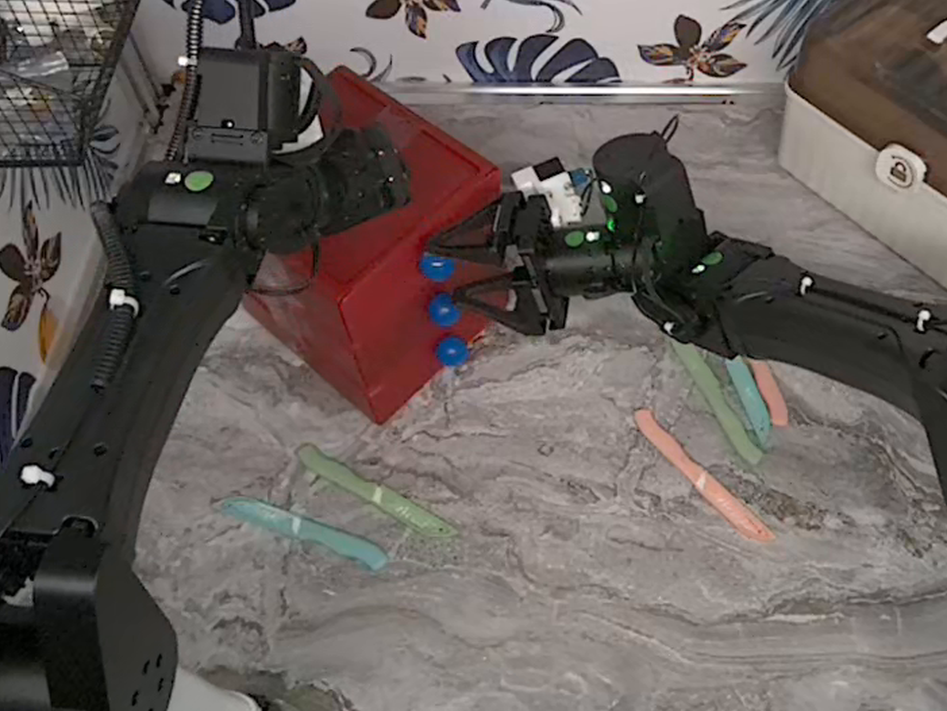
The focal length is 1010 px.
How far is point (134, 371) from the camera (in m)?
0.490
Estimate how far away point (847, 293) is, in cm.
64.1
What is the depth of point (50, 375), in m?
1.051
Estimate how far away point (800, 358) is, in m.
0.658
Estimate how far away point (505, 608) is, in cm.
85.7
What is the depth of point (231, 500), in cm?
91.4
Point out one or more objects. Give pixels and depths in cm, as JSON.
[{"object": "white storage box brown lid", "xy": [919, 91], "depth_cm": 94.6}]
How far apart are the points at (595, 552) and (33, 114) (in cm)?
61.0
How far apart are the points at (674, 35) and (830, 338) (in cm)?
66.3
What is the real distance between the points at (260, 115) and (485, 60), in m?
0.649
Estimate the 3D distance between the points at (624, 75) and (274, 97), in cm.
69.2
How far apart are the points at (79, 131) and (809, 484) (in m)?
0.692
